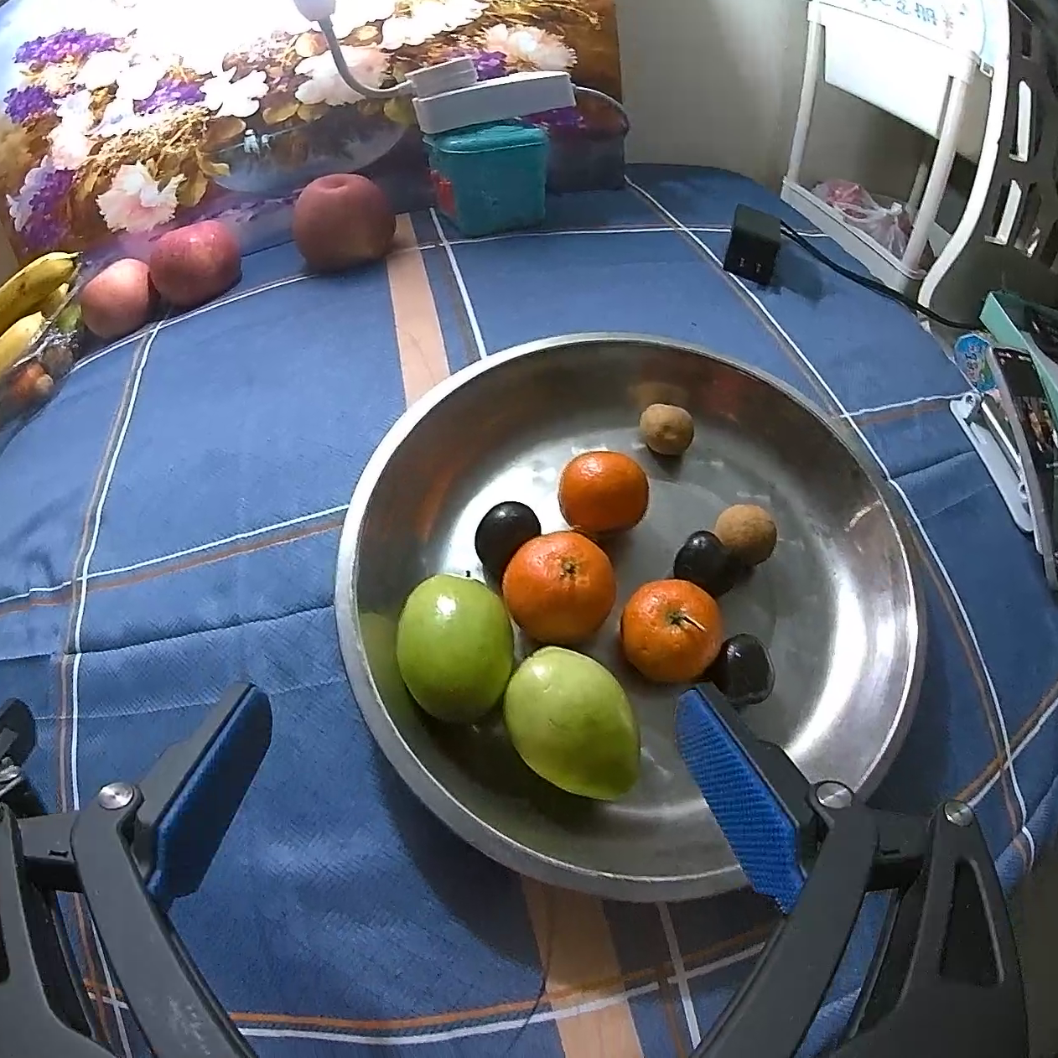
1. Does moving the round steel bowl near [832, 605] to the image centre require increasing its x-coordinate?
no
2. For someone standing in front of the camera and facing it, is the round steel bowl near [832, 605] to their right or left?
left
